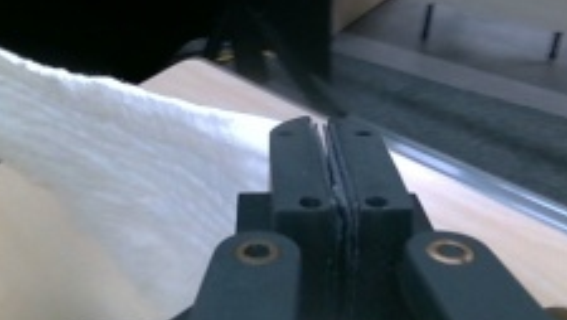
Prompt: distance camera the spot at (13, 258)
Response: Its depth is about 19.9 inches.

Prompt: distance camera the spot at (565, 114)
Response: Its depth is about 60.0 inches.

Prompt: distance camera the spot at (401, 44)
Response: Its depth is about 76.9 inches.

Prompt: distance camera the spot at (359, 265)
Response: Its depth is about 3.2 inches.

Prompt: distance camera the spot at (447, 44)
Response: Its depth is about 74.9 inches.

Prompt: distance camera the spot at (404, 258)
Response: Its depth is about 2.8 inches.

